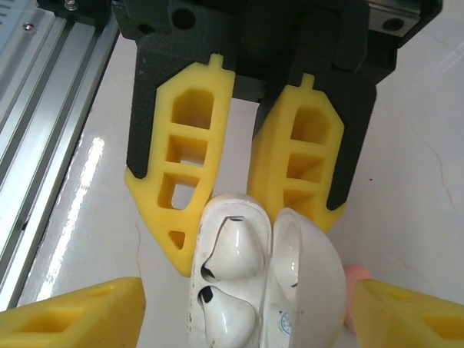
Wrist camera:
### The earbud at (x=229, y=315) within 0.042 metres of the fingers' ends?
Yes

